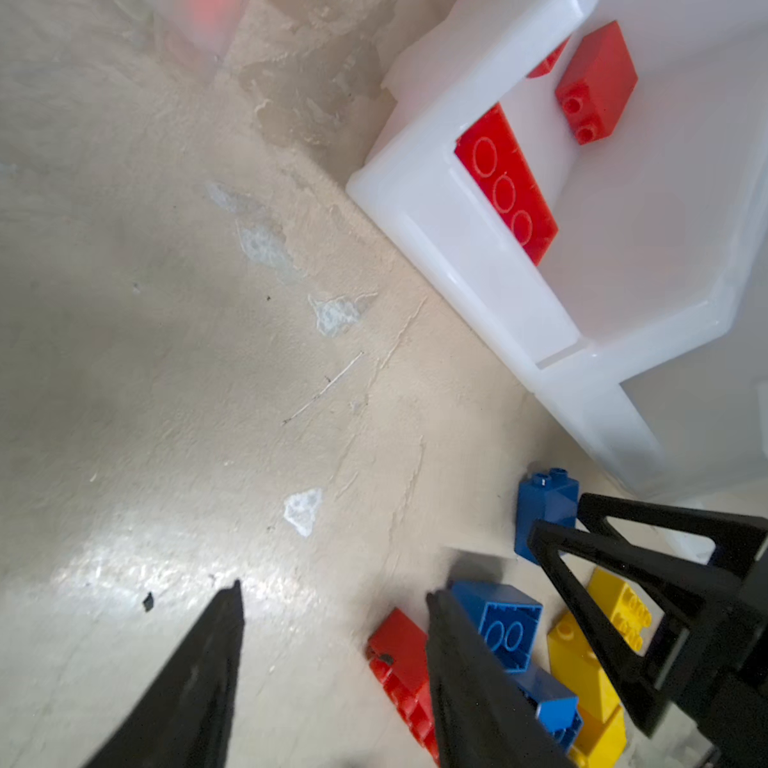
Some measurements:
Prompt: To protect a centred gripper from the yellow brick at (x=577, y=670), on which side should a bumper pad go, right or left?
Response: right

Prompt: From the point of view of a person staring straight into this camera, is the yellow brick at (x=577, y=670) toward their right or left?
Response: left

